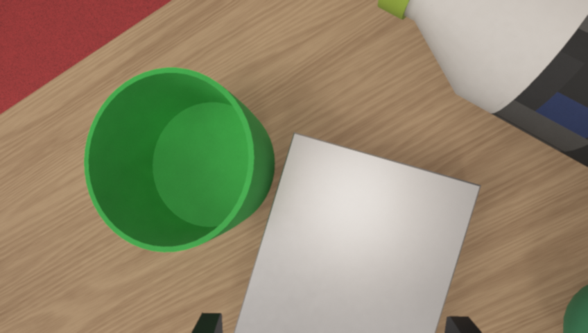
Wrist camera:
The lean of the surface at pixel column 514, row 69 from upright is 41°.
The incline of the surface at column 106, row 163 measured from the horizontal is 88°.
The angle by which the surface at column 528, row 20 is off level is 19°.
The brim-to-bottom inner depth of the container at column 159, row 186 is 47 millimeters.
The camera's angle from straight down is 11°.
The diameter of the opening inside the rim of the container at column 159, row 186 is 78 millimeters.
